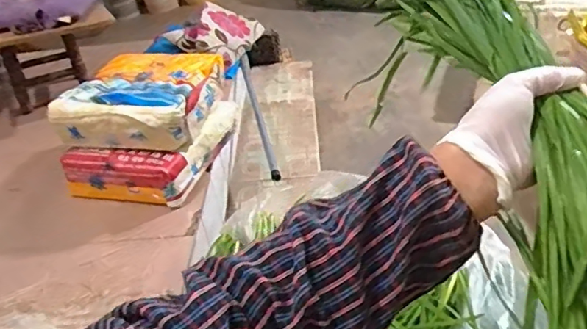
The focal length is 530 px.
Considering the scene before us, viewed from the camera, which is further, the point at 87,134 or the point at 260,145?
the point at 260,145

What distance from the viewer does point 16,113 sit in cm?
166.7

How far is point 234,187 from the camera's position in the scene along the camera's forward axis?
4.939 ft

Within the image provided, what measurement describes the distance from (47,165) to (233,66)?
69.4 centimetres

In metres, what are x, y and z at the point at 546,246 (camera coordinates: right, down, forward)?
(0.166, 0.054, 0.352)

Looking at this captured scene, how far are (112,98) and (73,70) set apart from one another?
645 mm

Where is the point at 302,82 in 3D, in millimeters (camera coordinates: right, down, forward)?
(35, -316, 2058)

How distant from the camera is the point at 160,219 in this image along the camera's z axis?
1.10 m

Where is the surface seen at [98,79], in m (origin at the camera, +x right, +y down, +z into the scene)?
(-0.438, -0.190, 1.198)

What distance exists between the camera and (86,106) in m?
1.11

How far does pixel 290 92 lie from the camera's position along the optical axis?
6.542 ft

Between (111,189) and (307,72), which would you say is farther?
(307,72)

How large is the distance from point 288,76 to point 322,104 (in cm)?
28.1

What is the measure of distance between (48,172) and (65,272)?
15.01 inches

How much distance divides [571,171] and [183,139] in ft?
2.87

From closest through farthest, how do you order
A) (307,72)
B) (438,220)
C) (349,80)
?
1. (438,220)
2. (307,72)
3. (349,80)

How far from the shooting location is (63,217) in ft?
3.81

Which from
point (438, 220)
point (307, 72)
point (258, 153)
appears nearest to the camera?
point (438, 220)

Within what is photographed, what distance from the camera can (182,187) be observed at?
1.12 m

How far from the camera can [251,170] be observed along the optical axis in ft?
4.99

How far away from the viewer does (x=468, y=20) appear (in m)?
0.44

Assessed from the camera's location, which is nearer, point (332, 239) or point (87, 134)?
point (332, 239)

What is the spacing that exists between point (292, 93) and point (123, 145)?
0.95 metres
